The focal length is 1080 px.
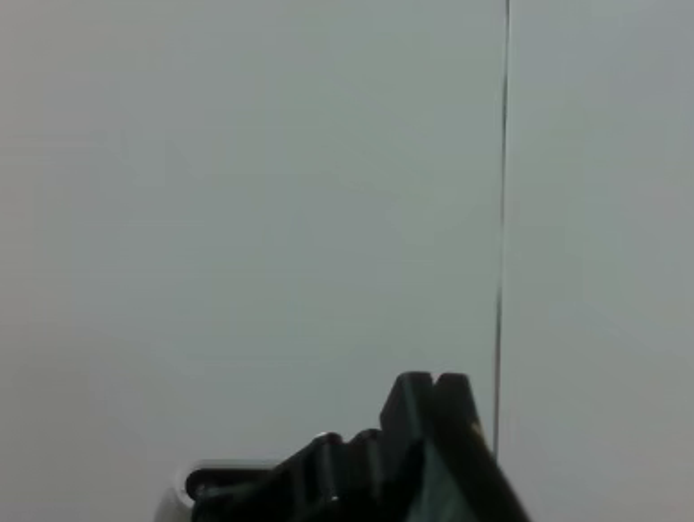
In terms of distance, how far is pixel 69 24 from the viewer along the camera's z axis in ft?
2.483

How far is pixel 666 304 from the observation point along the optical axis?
74.2 centimetres

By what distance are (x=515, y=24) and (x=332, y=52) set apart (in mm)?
129

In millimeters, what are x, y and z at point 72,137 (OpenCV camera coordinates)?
(-181, -82, 747)

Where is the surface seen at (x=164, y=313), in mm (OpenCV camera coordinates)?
(-120, 35, 734)

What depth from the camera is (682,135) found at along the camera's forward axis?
750mm

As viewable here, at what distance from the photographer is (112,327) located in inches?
28.86

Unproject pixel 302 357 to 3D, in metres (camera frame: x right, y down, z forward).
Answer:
(-0.030, 0.065, 0.731)

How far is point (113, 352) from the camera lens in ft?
2.398

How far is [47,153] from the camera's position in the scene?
0.746 meters

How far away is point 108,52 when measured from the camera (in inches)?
29.69

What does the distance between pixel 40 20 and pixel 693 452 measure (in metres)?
0.531

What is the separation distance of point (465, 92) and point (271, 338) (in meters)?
0.215

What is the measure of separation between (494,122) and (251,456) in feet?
0.918

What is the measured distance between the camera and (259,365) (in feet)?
2.396

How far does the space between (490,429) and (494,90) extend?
0.769 ft

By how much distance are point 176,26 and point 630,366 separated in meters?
0.388

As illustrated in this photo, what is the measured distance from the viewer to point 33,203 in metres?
0.742
